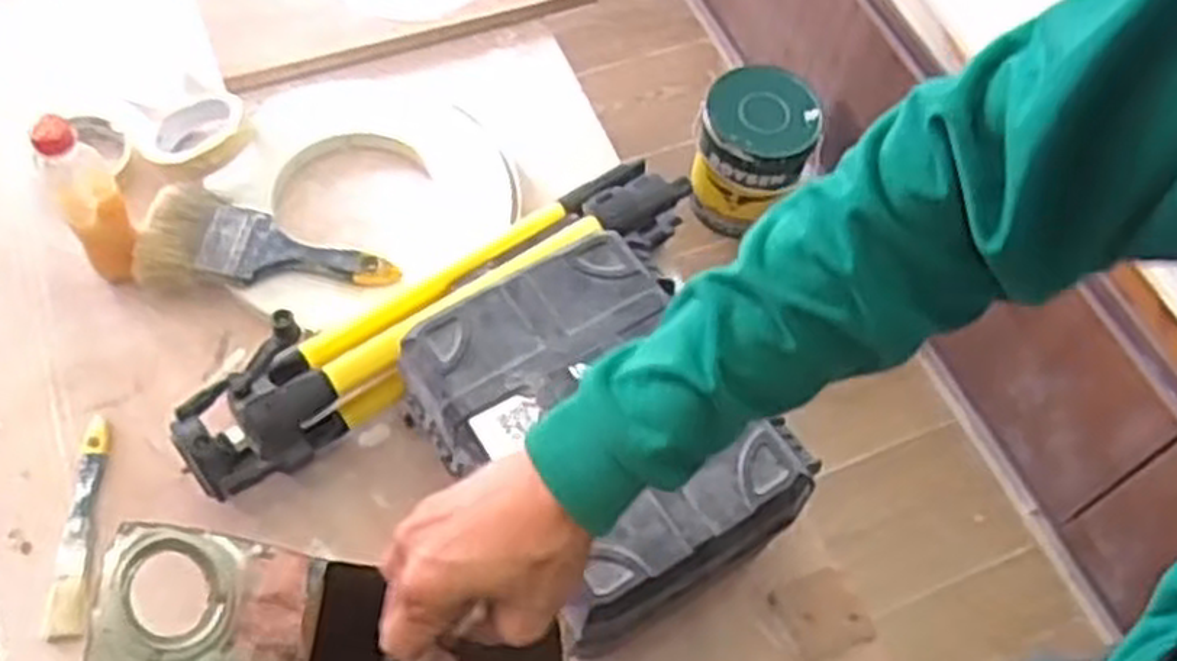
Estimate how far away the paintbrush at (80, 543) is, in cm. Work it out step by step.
Edges: (96, 415), (63, 640)
Physical size parallel to the image plane ≈ 17.5 cm
Size in the image = √((96 − 63)² + (640 − 415)²) = 227 px
Focal length ≈ 1060 px
Distance from the camera = focal length × physical size ÷ size in the image = 1060 × 17.5 ÷ 227 = 81.7 cm
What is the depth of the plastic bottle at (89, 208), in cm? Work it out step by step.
Edges: (46, 114), (130, 281)
Physical size parallel to the image plane ≈ 15.1 cm
Size in the image = √((130 − 46)² + (281 − 114)²) = 187 px
Distance from the camera = focal length × physical size ÷ size in the image = 1060 × 15.1 ÷ 187 = 85.6 cm
